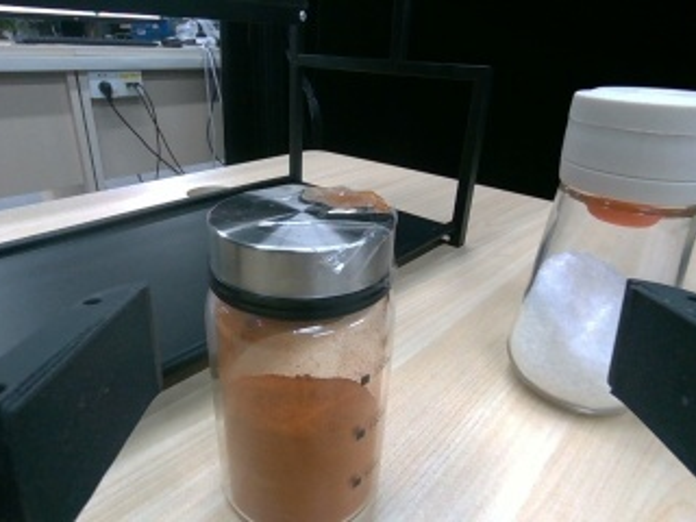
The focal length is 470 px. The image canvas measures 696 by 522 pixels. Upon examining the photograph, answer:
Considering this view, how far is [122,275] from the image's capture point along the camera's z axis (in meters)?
0.295

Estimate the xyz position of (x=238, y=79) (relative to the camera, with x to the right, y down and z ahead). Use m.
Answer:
(-0.327, -0.540, 1.401)

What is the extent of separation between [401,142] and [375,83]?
0.590 feet

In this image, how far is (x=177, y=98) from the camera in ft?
5.417

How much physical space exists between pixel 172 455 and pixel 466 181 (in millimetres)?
256

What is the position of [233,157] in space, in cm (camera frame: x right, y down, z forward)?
(-36.2, -32.7, 149.8)

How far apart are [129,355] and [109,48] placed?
179.8 cm

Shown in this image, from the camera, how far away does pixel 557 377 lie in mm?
196

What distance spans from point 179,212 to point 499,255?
0.263 m

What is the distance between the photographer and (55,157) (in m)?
1.446

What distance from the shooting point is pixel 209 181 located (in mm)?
542

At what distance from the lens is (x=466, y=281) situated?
0.318 m

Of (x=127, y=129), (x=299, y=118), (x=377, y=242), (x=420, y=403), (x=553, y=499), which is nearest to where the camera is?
(x=377, y=242)

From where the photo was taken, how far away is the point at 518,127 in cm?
108.6

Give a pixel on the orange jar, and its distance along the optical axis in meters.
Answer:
(301,359), 0.118 meters

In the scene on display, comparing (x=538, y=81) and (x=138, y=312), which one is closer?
(x=138, y=312)

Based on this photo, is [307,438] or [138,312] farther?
[307,438]

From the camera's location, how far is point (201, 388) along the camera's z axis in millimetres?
220
